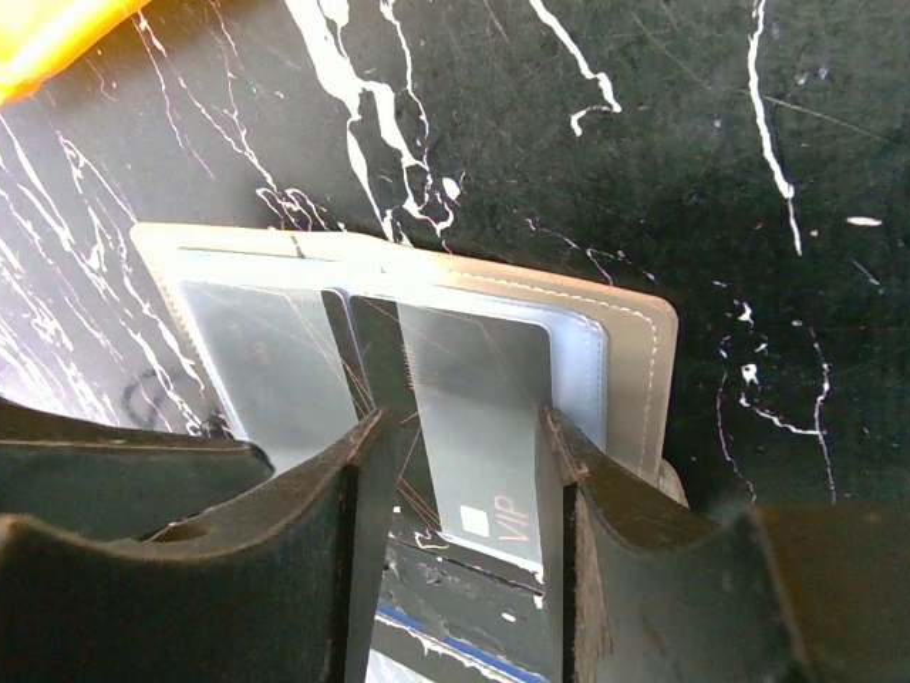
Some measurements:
**Question:** If this photo were flipped top-to-bottom, on which side of centre would the holder at (624, 350) be: right or left?
**Answer:** Right

**Question:** If the robot shifts sideways to the camera's right, does it go away from or toward the holder at (624, 350)?
**Answer:** Toward

